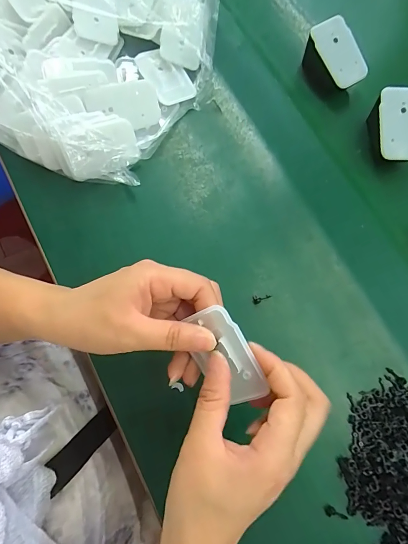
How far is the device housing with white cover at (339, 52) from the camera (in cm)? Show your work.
Edge pixels: (315, 25), (346, 89)
Actual size ≈ 7.5 cm
Size in pixels = √((346 − 315)² + (89 − 25)²) = 71 px
Focal length ≈ 330 px
Distance = focal length × actual size / size in pixels = 330 × 7.5 / 71 = 34.9 cm
